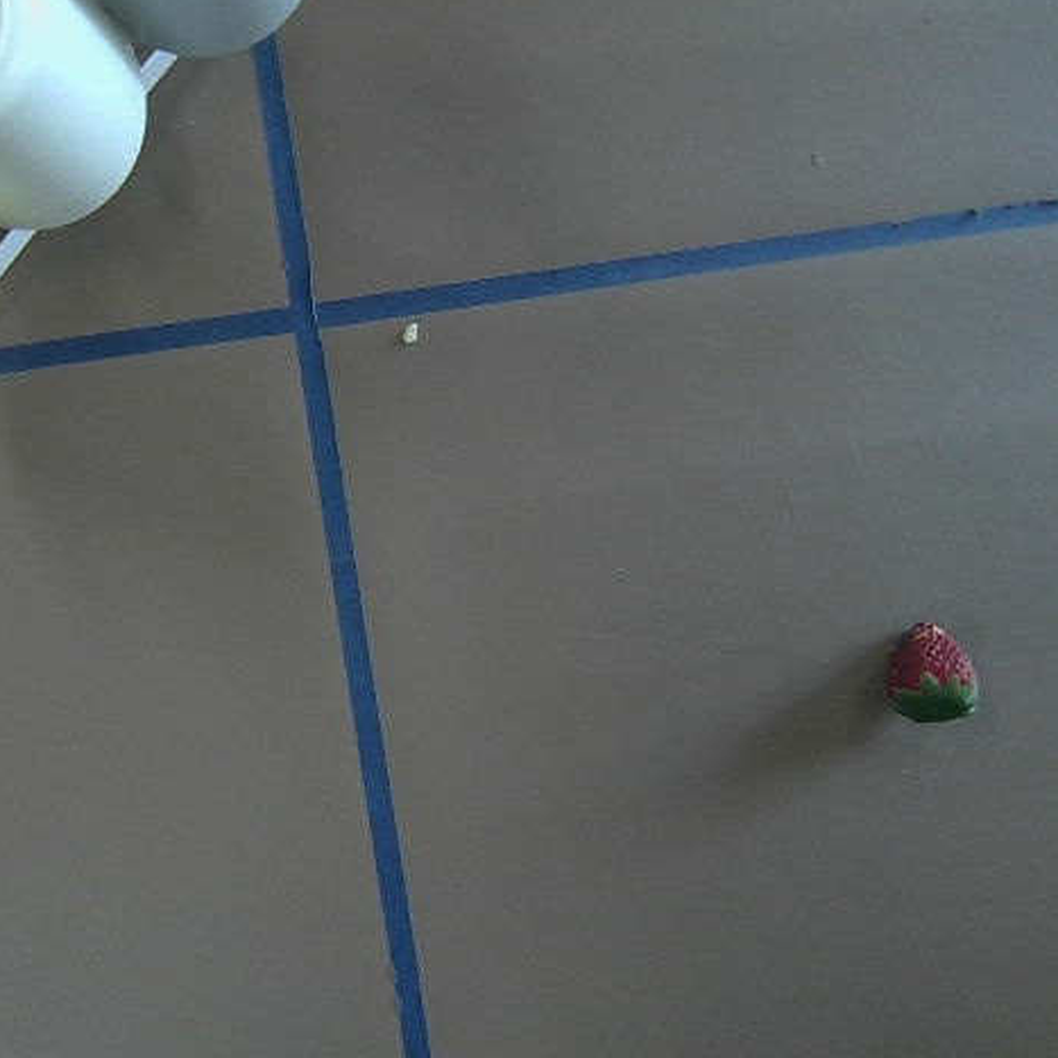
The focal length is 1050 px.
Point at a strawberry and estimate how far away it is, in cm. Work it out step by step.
Pixel: (932, 683)
Edges: (932, 624), (932, 721)
Apparent size = 721 - 624 = 97 px
Actual size ≈ 3.6 cm
Distance = focal length · actual size / apparent size = 1050 · 3.6 / 97 = 39.0 cm
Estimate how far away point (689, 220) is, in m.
0.406
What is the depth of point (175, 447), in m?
0.396
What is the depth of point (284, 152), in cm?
39.9
